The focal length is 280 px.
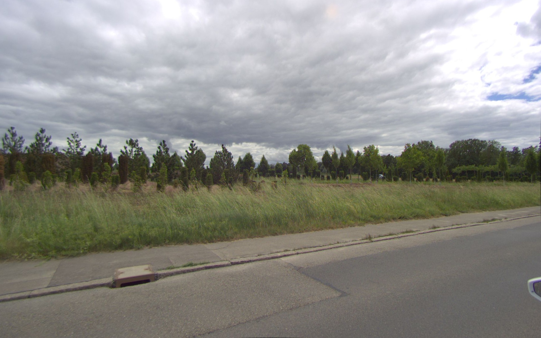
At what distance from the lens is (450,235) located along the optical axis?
23.1ft

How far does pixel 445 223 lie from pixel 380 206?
78.6 inches

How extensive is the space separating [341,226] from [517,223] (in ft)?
19.7

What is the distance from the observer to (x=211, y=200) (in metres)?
8.02

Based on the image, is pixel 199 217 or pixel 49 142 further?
pixel 49 142

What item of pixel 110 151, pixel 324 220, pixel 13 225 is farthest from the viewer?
pixel 110 151

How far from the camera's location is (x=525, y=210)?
11.8 meters

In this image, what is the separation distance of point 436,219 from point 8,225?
11.8 meters

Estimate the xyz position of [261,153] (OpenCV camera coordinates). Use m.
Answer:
(-2.15, -3.50, 56.25)

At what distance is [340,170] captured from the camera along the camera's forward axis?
50.1 meters

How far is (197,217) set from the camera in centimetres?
690

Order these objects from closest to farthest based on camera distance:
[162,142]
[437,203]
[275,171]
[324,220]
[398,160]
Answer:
[324,220], [437,203], [162,142], [398,160], [275,171]

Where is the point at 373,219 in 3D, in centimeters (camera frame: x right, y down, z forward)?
(320, 148, 882)

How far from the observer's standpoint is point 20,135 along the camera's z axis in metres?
27.8

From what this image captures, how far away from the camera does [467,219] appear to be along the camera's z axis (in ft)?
30.9

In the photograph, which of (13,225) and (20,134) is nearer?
(13,225)

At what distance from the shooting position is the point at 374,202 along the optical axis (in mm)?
9949

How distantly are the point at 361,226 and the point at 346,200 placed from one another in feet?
5.53

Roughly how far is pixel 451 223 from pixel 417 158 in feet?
102

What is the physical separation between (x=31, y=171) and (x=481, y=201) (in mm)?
30173

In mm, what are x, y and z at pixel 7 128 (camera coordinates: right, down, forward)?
(-26116, -4043, 27328)

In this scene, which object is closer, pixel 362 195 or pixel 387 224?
pixel 387 224

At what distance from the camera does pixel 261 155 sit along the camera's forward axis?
5638cm
